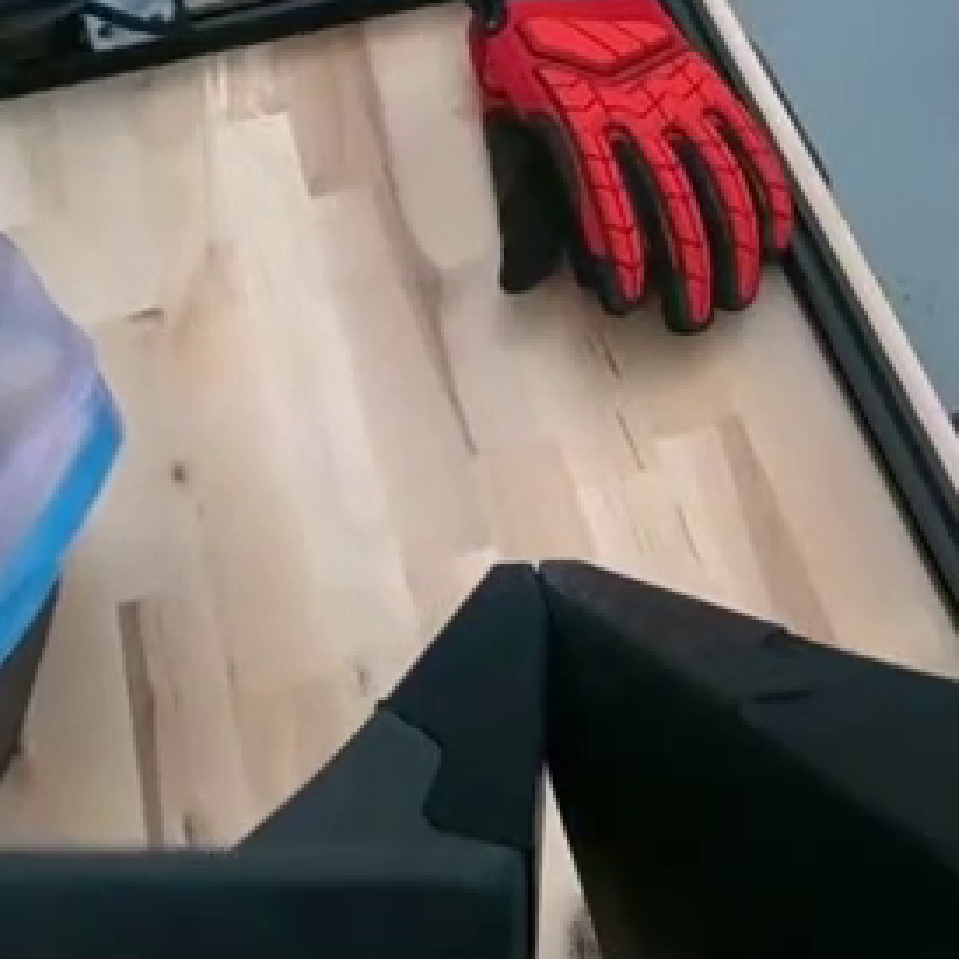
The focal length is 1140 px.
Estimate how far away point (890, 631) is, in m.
0.499
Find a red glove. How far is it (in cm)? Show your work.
Position in the image: (635, 103)
Edges: (489, 146), (753, 109)
Size in the image = √((753 − 489)² + (146 − 109)²) = 267 px
True size ≈ 13.8 cm
Distance = focal length × true size ÷ size in the image = 1140 × 13.8 ÷ 267 = 58.9 cm
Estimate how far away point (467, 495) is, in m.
0.540
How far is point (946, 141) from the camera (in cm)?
160.5
